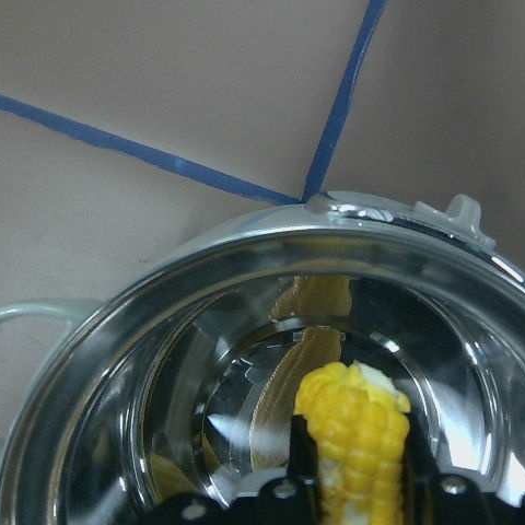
(1) How far is the corn at (352, 409) displaced vertically from the end effector's aim, in the end effector frame? Report lengths in centimeters. Digits only. Positive means down.
Solution: -1.5
(2) Tell me which way, left or right, the TCP should go for the pot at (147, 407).
Solution: left
(3) What distance separates the corn at (352, 409) from the camera? Report lengths in centimeters. Digits only.
Solution: 15.2
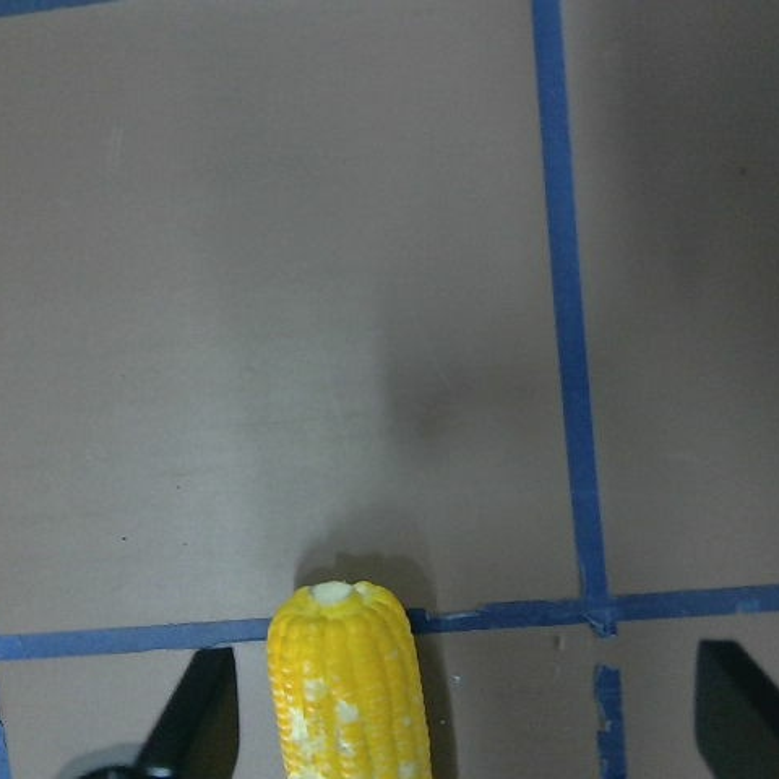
(4) Tell me which way, left or right, the TCP should go for the corn.
Solution: left
(5) What distance separates the corn from the camera? Report lengths in centimeters. Digits only.
Solution: 23.5
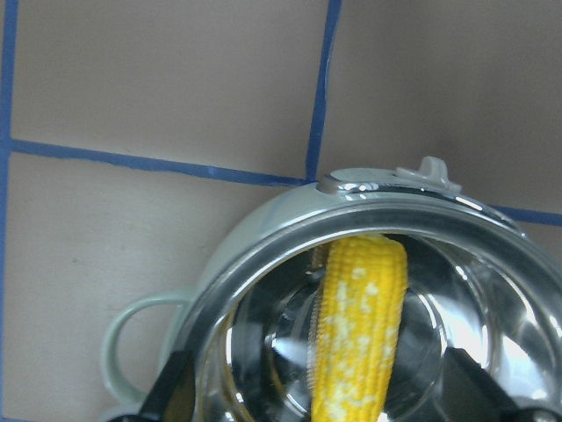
(6) Tell me which way, left or right, the TCP should go for the corn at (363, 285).
Solution: right
(7) What distance separates the corn from the camera? Report lengths in centimeters. Digits only.
Solution: 24.3
